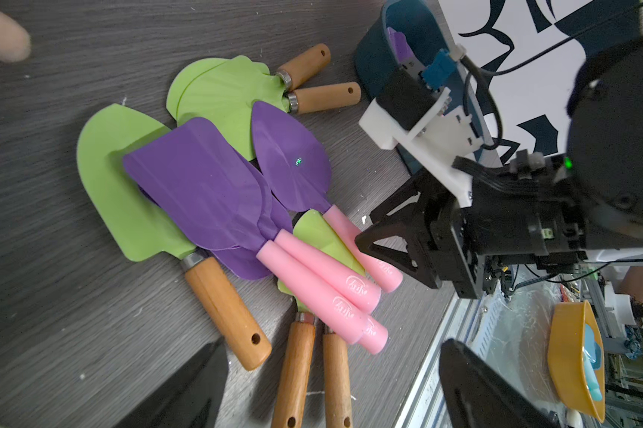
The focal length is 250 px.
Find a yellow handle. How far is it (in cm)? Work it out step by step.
Pixel: (216, 293)
Opposite edges: (197, 264), (261, 363)
Apparent span = √((261 - 197)² + (363 - 264)²) = 118 px
Physical span ≈ 7.7 cm
Depth = focal length · physical span / apparent span = 250 · 7.7 / 118 = 16.3 cm
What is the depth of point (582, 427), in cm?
57.5
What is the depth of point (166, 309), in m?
0.171
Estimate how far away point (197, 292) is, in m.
0.169
